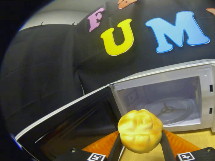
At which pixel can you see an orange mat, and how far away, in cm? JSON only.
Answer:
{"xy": [180, 143], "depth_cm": 6.1}

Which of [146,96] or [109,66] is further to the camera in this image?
[109,66]

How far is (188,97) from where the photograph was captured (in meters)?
0.35

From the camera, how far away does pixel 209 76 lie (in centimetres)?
12.9

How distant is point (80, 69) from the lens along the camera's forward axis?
3.391ft

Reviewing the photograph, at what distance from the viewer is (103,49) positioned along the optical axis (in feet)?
2.61

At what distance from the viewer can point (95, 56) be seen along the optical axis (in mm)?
866

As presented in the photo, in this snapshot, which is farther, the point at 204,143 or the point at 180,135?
the point at 180,135

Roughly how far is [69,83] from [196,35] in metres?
1.12

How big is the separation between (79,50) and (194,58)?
3.432 feet

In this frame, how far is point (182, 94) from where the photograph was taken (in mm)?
396

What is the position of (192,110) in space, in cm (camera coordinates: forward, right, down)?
(24.8, 31.5, 12.7)

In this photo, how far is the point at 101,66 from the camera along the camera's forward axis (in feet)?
2.76

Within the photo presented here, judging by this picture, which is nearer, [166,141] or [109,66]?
[166,141]

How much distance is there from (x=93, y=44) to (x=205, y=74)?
0.89 meters

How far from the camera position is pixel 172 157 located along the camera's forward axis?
0.139 feet

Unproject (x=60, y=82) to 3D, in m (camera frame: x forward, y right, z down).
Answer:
(0.911, -0.487, 0.002)

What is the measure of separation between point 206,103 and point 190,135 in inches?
5.32
